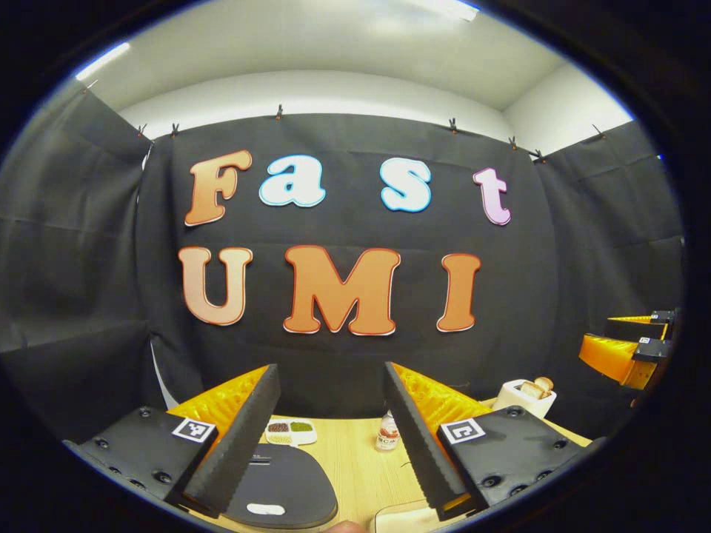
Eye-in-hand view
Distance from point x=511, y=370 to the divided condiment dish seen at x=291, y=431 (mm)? about 794 mm
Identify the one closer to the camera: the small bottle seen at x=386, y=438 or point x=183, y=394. the small bottle seen at x=386, y=438
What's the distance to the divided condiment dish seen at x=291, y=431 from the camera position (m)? about 0.548 m
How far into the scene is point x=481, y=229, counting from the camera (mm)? about 724 mm
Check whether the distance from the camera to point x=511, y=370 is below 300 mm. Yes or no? no
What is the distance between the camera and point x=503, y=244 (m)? about 0.714 m
